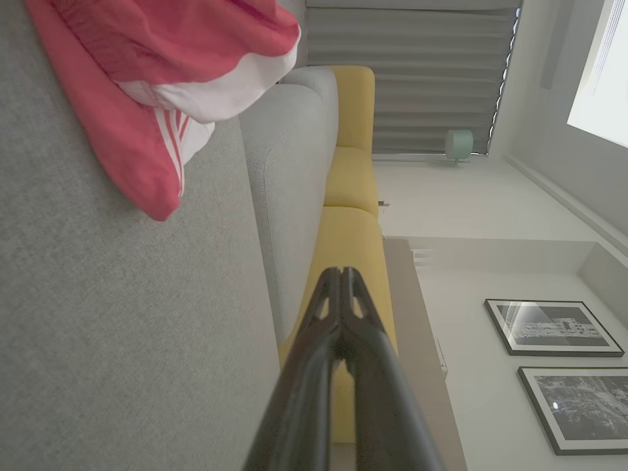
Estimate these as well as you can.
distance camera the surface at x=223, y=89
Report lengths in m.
Looks like 0.192 m.
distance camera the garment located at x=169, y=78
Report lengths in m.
Looks like 0.163 m.
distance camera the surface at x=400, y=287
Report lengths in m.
Looks like 1.678 m.
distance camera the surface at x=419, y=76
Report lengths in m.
Looks like 3.416 m.
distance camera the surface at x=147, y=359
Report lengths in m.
Looks like 0.201 m.
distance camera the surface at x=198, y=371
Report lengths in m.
Looks like 0.262 m.
